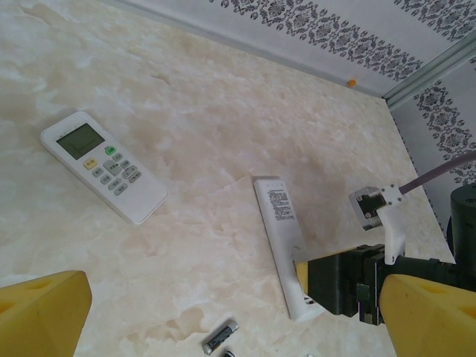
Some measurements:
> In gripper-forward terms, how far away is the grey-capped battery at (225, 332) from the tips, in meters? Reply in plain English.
The approach-axis offset between the TCP and the grey-capped battery at (225, 332) is 0.128 m.
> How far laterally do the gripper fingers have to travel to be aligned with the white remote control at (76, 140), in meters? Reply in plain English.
Measured sideways from the fingers, the position of the white remote control at (76, 140) is 0.160 m left.
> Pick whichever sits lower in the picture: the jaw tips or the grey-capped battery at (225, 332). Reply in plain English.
The grey-capped battery at (225, 332) is lower in the picture.
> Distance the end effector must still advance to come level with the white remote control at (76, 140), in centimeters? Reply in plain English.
Counting only the direction the gripper points, the white remote control at (76, 140) is ahead of the jaw tips by 21.1 cm.
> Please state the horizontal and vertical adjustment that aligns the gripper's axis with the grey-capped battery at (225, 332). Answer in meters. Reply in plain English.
The in-plane displacement from the gripper axis to the grey-capped battery at (225, 332) amounts to 0.009 m left and 0.196 m down.
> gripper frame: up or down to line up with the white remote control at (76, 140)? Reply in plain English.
In the gripper's frame, the vertical direction toward the white remote control at (76, 140) is down.
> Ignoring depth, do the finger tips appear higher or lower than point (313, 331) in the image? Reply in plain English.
The finger tips are higher in the image.
